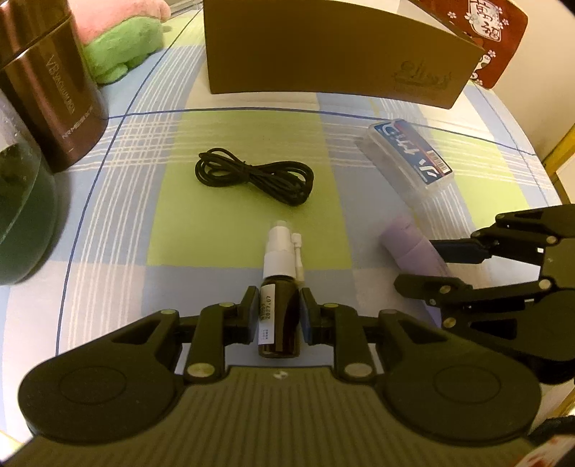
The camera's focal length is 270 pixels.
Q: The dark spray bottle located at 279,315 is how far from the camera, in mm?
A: 134
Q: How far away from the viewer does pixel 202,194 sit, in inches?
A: 8.1
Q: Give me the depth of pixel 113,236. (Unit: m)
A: 0.180
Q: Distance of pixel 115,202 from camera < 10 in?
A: Yes.
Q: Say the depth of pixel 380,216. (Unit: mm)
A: 212
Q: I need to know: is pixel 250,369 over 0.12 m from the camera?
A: No.
